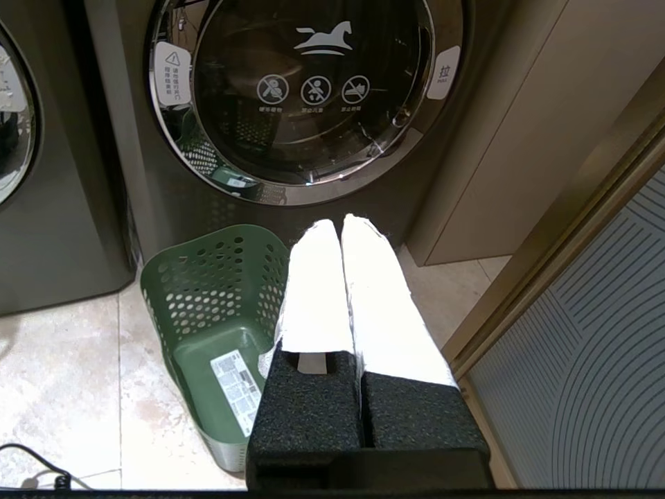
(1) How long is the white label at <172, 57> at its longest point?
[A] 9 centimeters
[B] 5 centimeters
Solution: [A] 9 centimeters
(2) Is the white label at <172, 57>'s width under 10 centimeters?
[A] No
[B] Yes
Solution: [B] Yes
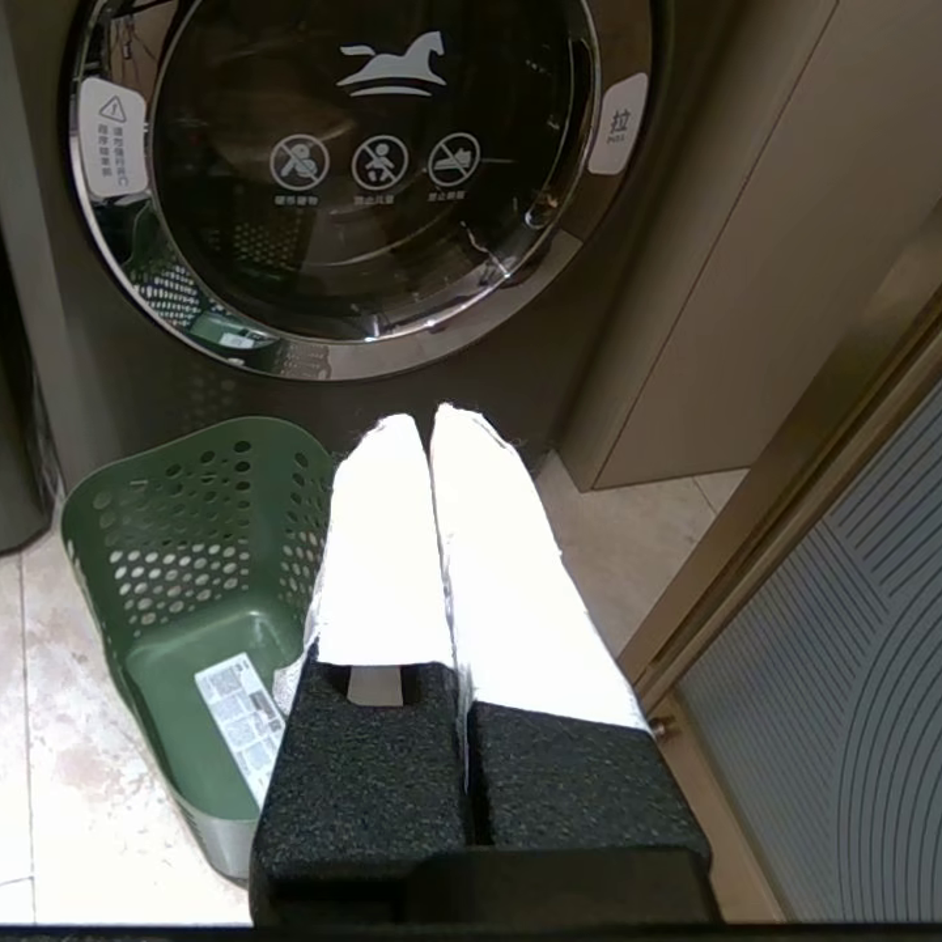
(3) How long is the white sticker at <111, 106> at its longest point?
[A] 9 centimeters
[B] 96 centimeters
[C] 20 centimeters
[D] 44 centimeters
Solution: [A] 9 centimeters
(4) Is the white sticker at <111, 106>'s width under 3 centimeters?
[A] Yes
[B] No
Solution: [B] No
